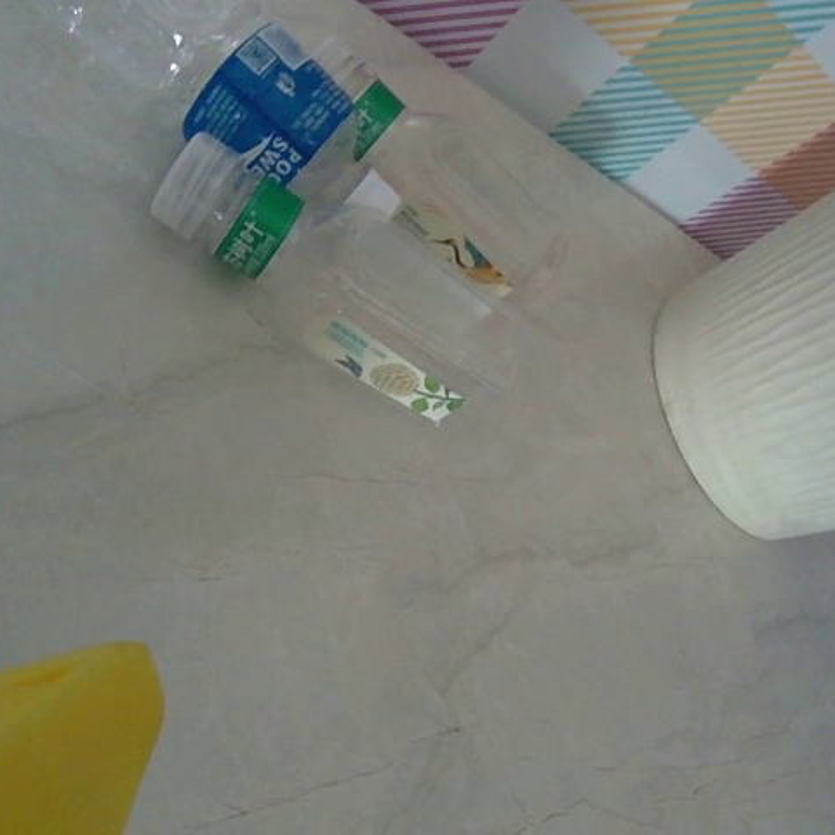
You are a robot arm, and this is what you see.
(1) What side-to-side motion aligns the claw with the blue label seen at (270,103)? I need it in millimetres.
Solution: Measured sideways from the fingers, the position of the blue label seen at (270,103) is 91 millimeters to the left.
(2) In the wrist camera image, does the gripper need to move up or down to point straight at the blue label seen at (270,103)?
Solution: In this camera frame, the fingers aim at the blue label seen at (270,103) once they move up.
(3) How far in the gripper's pointing direction does the blue label seen at (270,103) lie beyond the fingertips? I need it in millimetres.
Solution: For the fingertips to be even with the blue label seen at (270,103), the arm must advance 234 millimeters.
